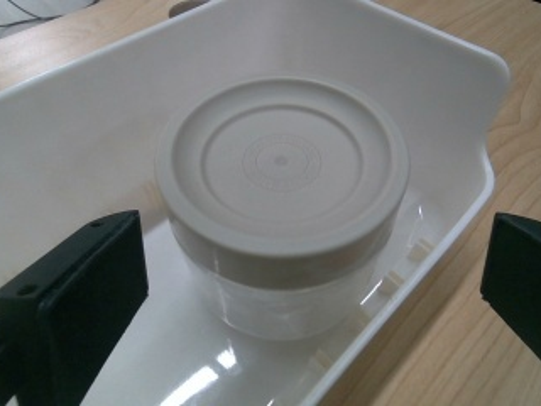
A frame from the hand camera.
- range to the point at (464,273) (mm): 185
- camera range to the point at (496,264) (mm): 85
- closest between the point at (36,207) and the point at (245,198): point at (245,198)
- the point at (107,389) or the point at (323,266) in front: point at (323,266)
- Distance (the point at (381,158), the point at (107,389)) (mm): 148
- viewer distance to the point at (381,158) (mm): 114
